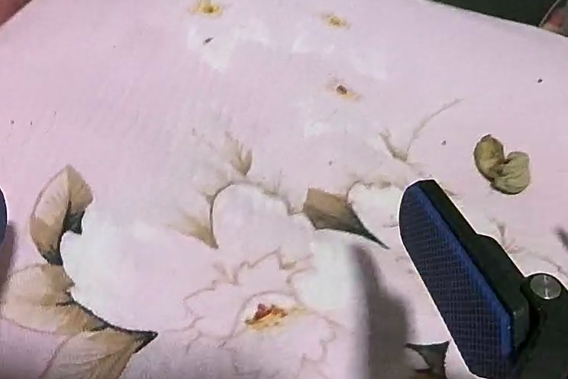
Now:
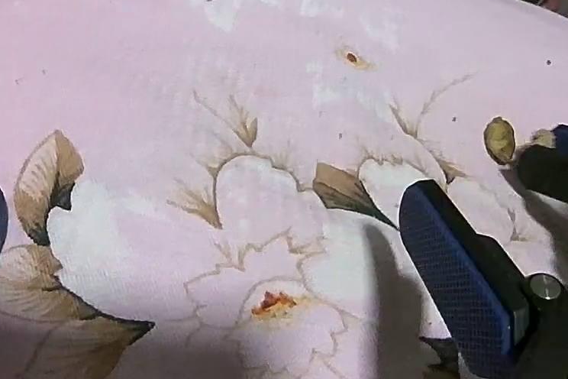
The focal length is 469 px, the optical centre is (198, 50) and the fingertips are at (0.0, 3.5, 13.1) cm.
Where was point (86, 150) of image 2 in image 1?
[95, 182]
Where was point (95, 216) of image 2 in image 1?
[102, 240]
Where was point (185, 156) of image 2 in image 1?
[184, 185]
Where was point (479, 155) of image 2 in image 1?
[469, 174]
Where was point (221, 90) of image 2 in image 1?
[218, 126]
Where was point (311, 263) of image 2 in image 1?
[301, 278]
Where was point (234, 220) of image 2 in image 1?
[229, 241]
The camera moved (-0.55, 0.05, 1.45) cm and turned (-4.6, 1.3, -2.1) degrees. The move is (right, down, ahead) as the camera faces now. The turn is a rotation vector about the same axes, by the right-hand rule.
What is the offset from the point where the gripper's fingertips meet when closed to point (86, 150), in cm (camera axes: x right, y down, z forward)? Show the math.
In image 1: (95, 182)
Lens distortion: too large to triangulate
Estimated depth ≈ 12.7 cm
Right of the camera = (x - centre x) × depth / focal length = (86 - 198) × 12.7 / 469 = -3.0 cm
Down from the camera = (y - centre y) × depth / focal length = (150 - 50) × 12.7 / 469 = 2.7 cm
Offset = (right, down, depth) - fingertips = (-3.0, 2.7, 12.7) - (0.0, 3.5, 13.1) = (-3.0, -0.8, -0.4) cm
Would the fingertips close on that exact spot? maybe
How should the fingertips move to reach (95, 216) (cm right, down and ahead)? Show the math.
In image 1: (102, 240)
Lens distortion: too large to triangulate
Estimated depth ≈ 11.2 cm
Right of the camera ≈ -2.6 cm
Down from the camera ≈ 4.2 cm
Offset = (right, down, depth) - fingertips = (-2.6, 4.2, 11.2) - (0.0, 3.5, 13.1) = (-2.6, 0.7, -1.9) cm
Would the fingertips close on that exact spot? maybe
